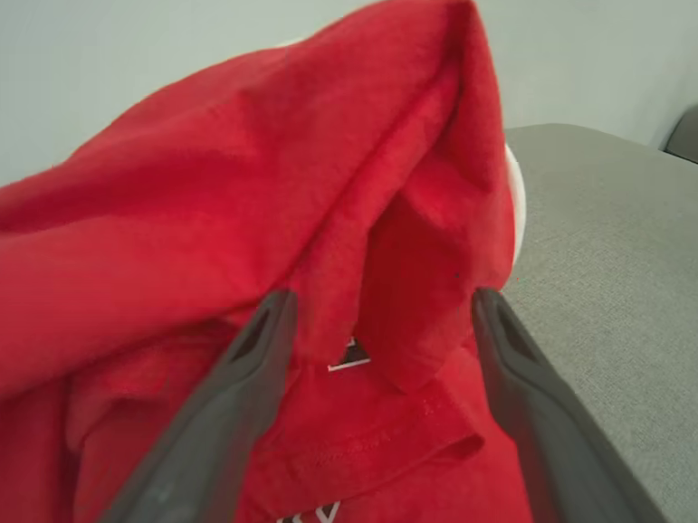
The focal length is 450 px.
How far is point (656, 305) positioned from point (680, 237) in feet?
0.49

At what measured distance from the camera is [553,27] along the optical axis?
2.447ft

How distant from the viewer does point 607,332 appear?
10.85 inches

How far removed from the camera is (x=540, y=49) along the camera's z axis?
0.75 metres

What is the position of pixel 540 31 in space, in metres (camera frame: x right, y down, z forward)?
(0.315, -0.383, 0.732)

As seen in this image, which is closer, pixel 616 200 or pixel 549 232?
pixel 549 232

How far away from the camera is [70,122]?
436 mm

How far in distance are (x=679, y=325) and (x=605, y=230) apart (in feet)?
0.42

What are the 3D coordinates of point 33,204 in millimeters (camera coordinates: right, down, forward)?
(-80, -14, 123)

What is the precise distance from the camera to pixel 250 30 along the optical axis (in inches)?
18.91

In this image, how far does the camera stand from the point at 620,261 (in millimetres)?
350

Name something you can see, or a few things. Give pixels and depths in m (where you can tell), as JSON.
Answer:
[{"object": "grey sofa", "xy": [636, 229], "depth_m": 0.404}, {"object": "red jersey", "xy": [229, 184]}]

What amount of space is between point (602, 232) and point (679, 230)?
0.344 feet

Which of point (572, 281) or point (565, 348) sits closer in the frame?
point (565, 348)

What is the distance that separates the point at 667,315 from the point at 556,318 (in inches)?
3.74

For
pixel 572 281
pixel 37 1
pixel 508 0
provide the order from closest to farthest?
pixel 572 281, pixel 37 1, pixel 508 0

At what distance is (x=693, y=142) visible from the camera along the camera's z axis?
1.27m

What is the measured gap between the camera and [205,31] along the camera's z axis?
45.8 centimetres
